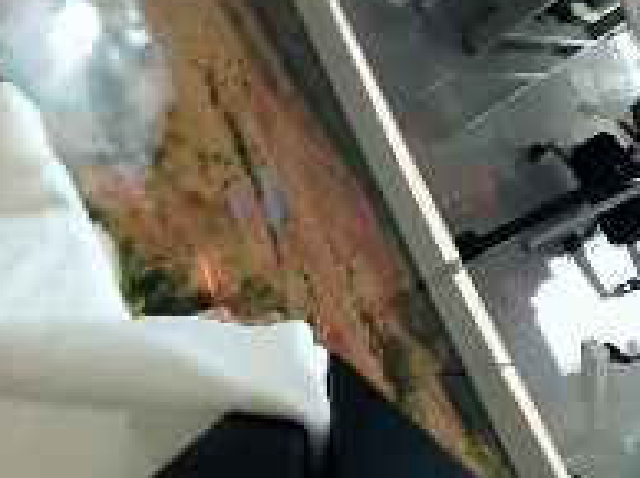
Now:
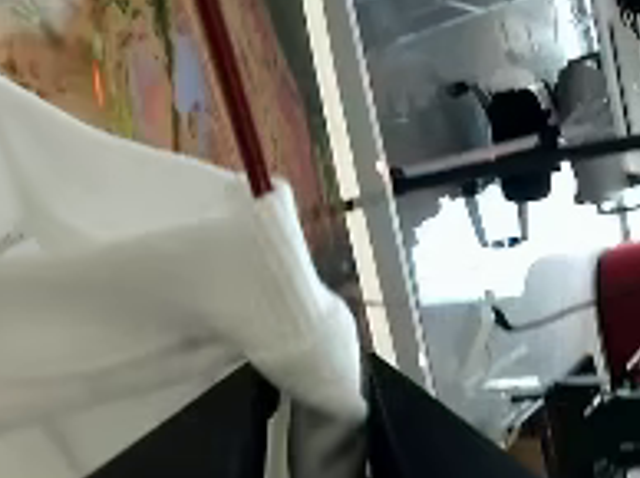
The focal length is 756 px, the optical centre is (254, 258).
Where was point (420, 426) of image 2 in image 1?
on the gripper
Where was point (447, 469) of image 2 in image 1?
on the gripper
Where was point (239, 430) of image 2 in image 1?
on the gripper
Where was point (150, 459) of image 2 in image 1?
on the gripper
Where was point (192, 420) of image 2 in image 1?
on the gripper
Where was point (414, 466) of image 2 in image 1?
on the gripper
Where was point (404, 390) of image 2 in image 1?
on the gripper
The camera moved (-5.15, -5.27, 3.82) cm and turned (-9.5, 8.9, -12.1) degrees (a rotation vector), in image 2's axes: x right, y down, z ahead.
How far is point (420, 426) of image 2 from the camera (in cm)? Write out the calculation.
In image 1: it moves with the camera, so can't triangulate
Depth by eye ≈ 12.6 cm
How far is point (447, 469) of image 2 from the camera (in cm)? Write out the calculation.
In image 1: it moves with the camera, so can't triangulate
Depth by eye ≈ 11.0 cm
